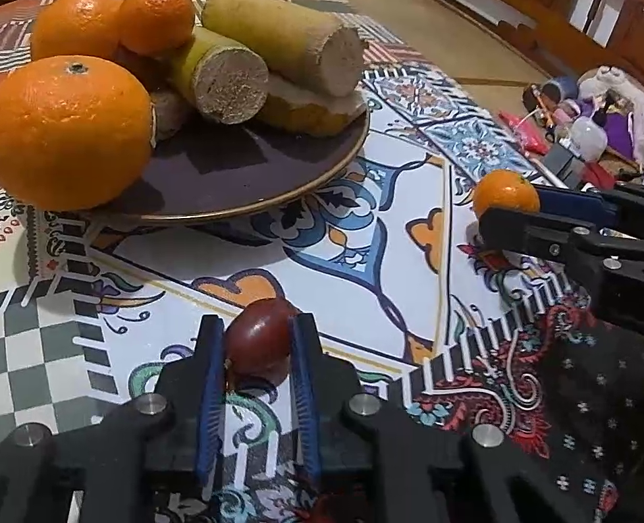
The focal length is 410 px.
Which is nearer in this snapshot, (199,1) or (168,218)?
(168,218)

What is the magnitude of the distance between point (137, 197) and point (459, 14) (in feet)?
5.245

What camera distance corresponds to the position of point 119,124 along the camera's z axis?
10.8cm

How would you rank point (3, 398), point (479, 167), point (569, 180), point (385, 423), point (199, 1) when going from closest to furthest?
point (385, 423) < point (3, 398) < point (479, 167) < point (569, 180) < point (199, 1)

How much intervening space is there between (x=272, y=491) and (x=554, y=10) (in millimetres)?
1488

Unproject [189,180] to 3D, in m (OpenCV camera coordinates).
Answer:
(-0.057, -0.035, 0.166)

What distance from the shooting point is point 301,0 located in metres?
0.969

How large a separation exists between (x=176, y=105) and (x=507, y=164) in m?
0.211

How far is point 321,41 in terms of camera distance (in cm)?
14.8

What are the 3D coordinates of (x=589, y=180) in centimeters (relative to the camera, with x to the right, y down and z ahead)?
(43.2, -11.4, 53.2)

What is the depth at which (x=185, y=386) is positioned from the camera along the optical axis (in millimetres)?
87

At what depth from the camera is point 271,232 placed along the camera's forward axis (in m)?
0.170

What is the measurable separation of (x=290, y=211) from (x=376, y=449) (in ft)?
0.410

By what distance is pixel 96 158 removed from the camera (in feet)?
0.346

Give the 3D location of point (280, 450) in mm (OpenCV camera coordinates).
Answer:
(-11, 58, 114)

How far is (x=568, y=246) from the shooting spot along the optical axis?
0.448ft

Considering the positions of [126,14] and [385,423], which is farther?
[126,14]

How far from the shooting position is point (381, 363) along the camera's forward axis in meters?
0.141

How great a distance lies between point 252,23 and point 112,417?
0.579 feet

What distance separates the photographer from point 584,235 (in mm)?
130

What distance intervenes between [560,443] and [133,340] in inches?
6.63

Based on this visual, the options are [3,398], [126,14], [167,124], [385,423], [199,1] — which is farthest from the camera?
[199,1]

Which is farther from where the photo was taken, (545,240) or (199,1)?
(199,1)
